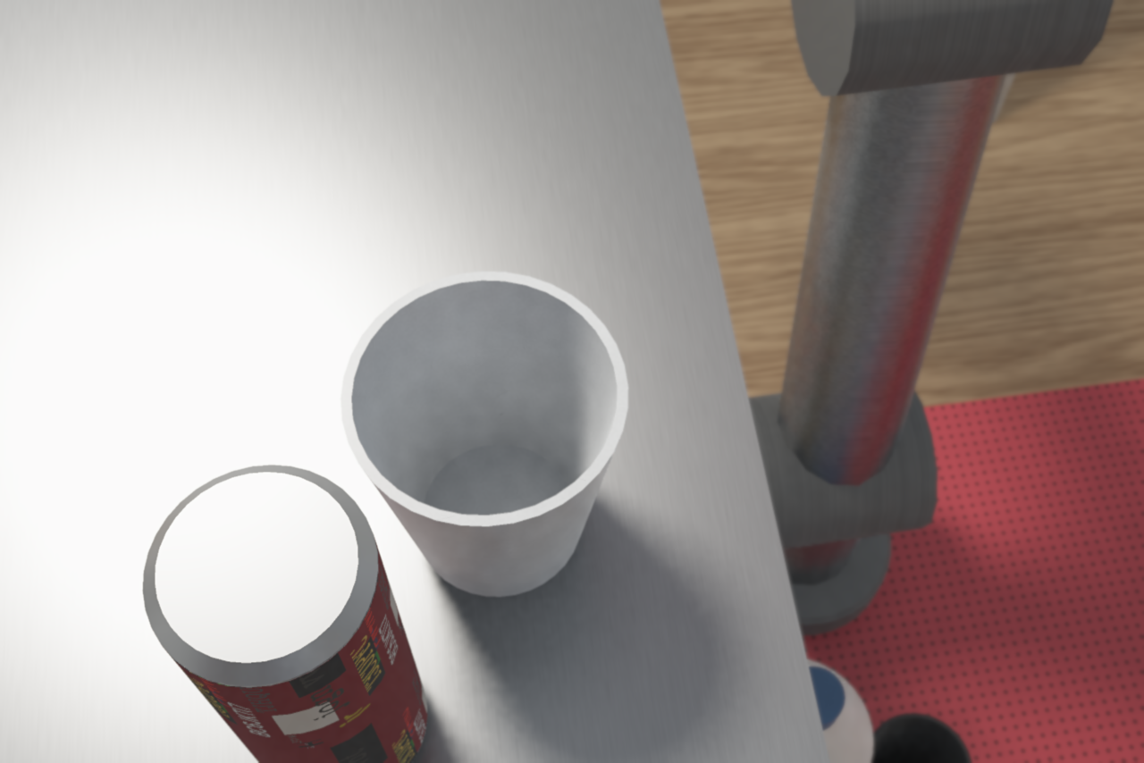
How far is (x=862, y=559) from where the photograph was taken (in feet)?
3.392

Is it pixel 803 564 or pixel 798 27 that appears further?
pixel 803 564

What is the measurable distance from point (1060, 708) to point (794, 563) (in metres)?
0.227

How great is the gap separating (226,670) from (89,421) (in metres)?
0.204

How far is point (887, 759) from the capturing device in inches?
38.35

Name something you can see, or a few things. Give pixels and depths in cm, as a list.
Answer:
- can [286,618]: 30.6 cm

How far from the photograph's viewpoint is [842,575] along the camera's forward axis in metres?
1.028

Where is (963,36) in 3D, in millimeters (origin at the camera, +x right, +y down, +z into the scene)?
(163, -144, 583)

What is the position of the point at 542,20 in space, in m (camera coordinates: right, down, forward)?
(-0.012, -0.146, 0.565)

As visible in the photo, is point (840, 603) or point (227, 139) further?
point (840, 603)

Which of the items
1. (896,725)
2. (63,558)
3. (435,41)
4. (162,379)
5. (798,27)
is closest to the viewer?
(63,558)

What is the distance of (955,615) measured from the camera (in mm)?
1050

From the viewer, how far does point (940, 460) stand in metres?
1.111

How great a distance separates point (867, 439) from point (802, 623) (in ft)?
0.734

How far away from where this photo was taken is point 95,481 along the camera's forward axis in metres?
0.468

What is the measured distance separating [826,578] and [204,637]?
76.9 centimetres

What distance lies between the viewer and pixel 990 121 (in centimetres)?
66.4

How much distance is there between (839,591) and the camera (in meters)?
1.022
